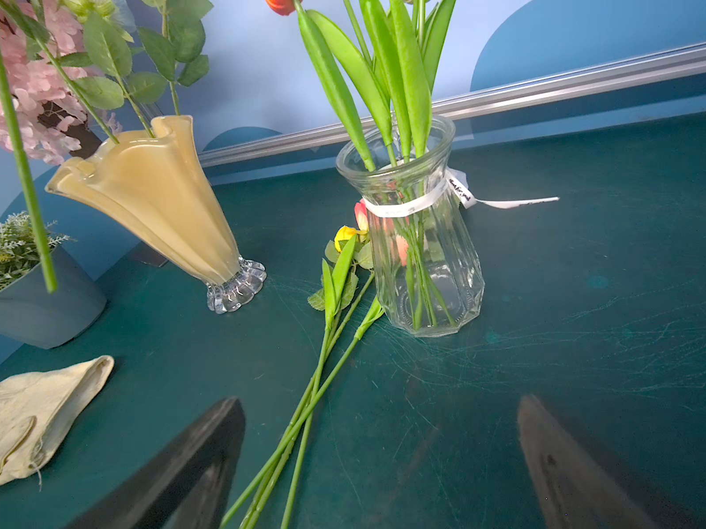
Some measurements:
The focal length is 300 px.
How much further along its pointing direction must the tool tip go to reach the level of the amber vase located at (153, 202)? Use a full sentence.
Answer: The forward offset of the amber vase located at (153, 202) from the gripper's fingertips along the gripper's axis is 245 millimetres.
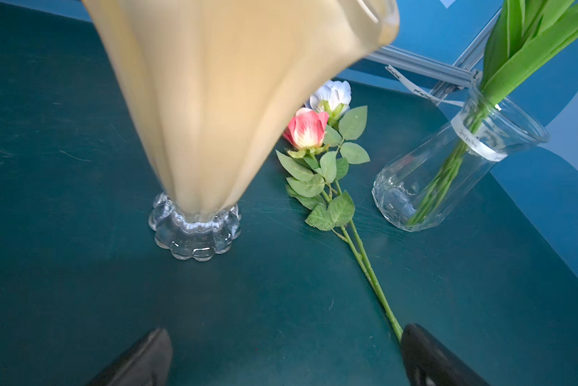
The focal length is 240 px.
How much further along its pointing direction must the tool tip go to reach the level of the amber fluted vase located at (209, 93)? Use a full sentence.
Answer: The forward offset of the amber fluted vase located at (209, 93) from the gripper's fingertips along the gripper's axis is 30 millimetres.
